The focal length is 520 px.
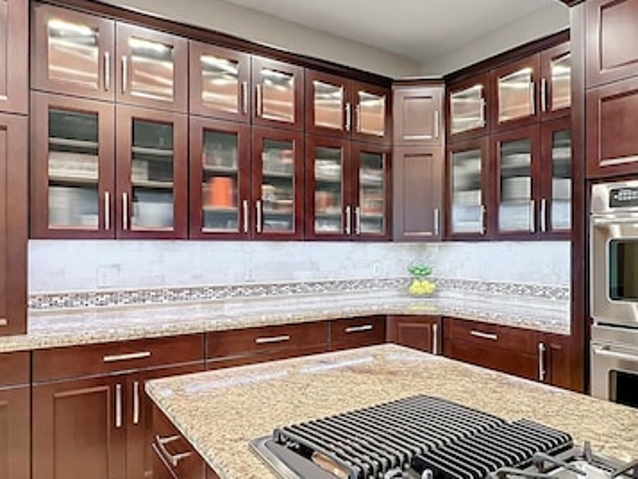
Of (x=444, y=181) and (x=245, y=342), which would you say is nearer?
(x=245, y=342)

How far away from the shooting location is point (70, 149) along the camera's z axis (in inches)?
117

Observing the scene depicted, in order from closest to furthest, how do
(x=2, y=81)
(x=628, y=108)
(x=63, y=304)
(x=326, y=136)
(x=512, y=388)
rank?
(x=512, y=388), (x=628, y=108), (x=2, y=81), (x=63, y=304), (x=326, y=136)

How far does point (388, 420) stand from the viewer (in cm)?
112

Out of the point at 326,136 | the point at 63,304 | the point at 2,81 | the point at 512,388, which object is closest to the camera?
the point at 512,388

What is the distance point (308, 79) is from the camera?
144 inches

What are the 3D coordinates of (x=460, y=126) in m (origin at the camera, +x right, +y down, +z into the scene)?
(1.06, -0.84, 3.79)

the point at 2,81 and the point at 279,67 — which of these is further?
the point at 279,67

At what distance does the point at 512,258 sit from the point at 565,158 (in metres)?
0.96

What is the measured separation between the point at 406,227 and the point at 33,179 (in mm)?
2393

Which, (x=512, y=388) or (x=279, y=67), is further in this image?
(x=279, y=67)

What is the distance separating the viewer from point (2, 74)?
2680 millimetres

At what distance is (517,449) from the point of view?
3.04ft

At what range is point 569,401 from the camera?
1.32 meters

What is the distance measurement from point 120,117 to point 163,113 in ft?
0.77

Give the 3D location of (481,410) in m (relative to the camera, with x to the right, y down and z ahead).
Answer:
(0.41, 0.43, 1.26)

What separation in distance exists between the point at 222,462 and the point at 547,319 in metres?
2.54

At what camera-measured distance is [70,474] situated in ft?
8.65

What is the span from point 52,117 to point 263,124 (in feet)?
3.83

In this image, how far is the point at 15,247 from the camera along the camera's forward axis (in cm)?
267

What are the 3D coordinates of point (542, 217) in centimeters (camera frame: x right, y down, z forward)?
(140, -14, 311)

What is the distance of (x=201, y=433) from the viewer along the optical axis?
46.1 inches

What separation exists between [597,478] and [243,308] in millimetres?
2902
